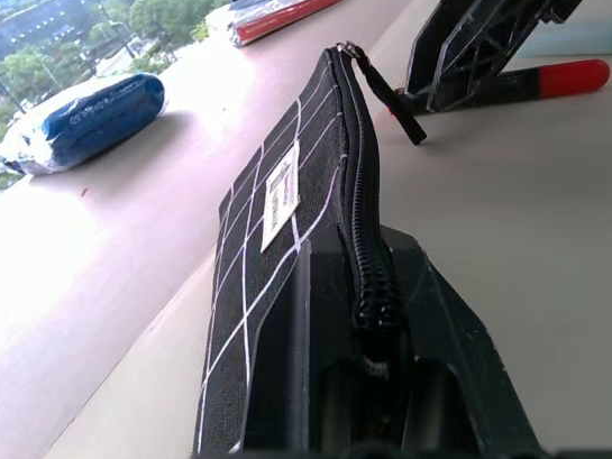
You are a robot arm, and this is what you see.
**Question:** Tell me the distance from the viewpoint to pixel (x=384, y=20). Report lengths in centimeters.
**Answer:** About 44.8 centimeters.

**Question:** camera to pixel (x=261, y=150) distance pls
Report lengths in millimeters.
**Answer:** About 218 millimeters.

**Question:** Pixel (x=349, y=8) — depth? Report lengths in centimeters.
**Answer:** About 53.3 centimeters.

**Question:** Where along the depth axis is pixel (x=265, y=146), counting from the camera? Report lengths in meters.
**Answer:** About 0.213 meters.

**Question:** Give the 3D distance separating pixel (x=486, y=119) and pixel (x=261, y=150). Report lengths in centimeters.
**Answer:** About 13.4 centimeters.

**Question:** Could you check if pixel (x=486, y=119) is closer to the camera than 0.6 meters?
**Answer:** Yes.

